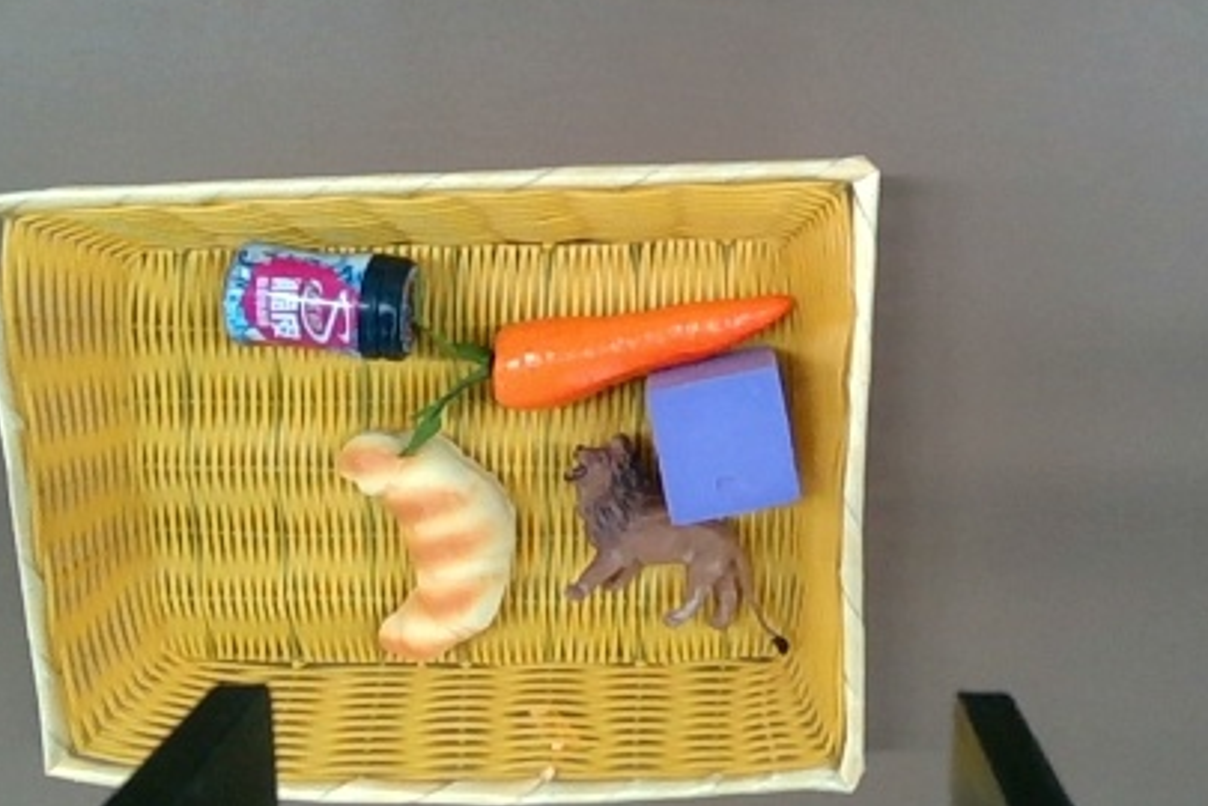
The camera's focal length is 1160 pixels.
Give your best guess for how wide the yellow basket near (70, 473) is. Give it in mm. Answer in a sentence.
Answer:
For the yellow basket near (70, 473), the width is 383 mm.
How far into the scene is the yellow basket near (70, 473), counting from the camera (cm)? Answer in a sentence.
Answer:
Seen from the camera, the yellow basket near (70, 473) lies at a depth of 54.1 cm.
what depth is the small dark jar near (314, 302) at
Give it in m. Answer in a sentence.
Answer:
Along the camera's viewing axis, the small dark jar near (314, 302) is 0.511 m out.
